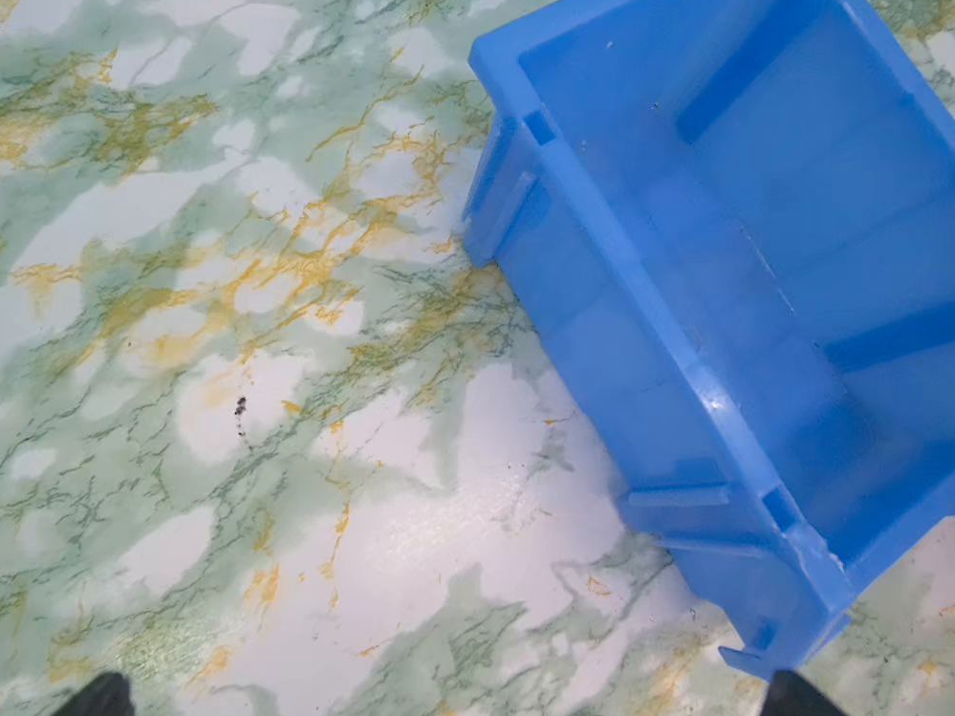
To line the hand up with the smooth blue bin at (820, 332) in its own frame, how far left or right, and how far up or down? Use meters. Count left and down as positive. [-0.204, 0.052]
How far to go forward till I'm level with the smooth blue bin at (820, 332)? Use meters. 0.235
